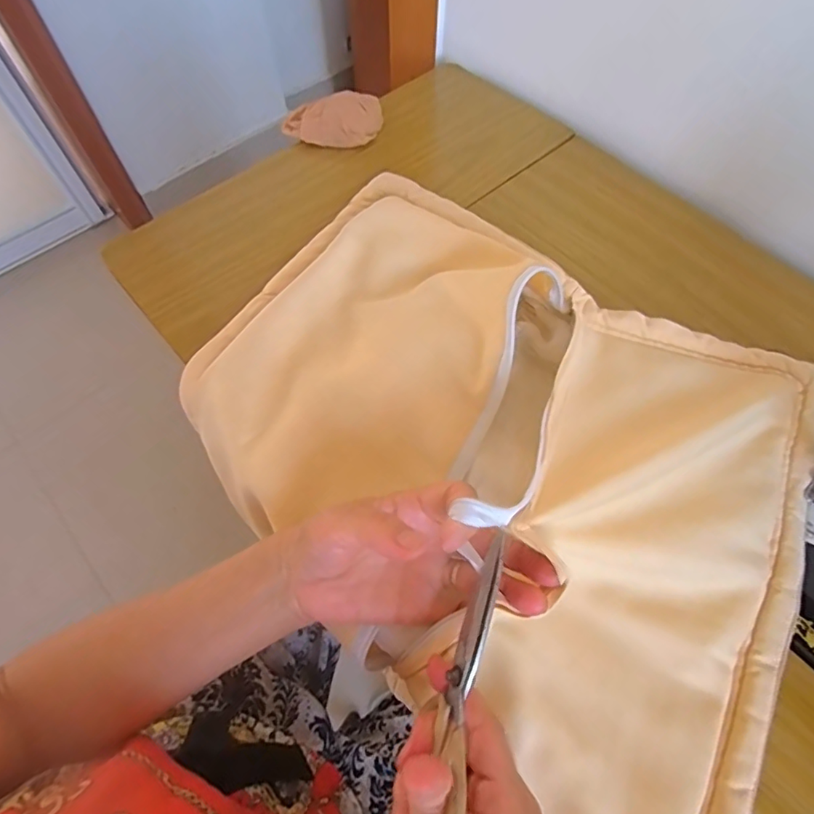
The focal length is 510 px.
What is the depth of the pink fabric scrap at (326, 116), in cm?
49.4
